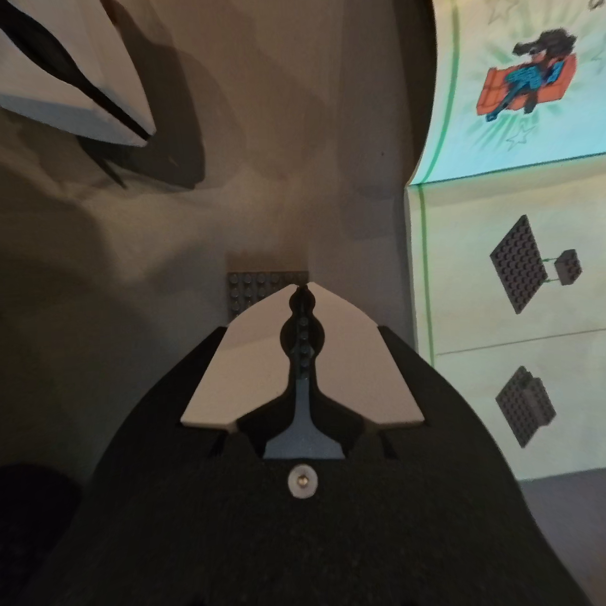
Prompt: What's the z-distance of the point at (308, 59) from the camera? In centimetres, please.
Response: 13.5 centimetres.

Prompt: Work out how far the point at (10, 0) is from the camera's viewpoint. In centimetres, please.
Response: 7.5 centimetres.

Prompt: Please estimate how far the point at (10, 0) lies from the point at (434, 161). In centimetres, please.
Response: 15.8 centimetres.

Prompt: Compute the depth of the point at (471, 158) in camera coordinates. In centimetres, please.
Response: 12.5 centimetres.

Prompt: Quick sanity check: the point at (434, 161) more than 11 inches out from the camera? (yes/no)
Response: No.

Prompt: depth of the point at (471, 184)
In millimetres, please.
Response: 139 millimetres.

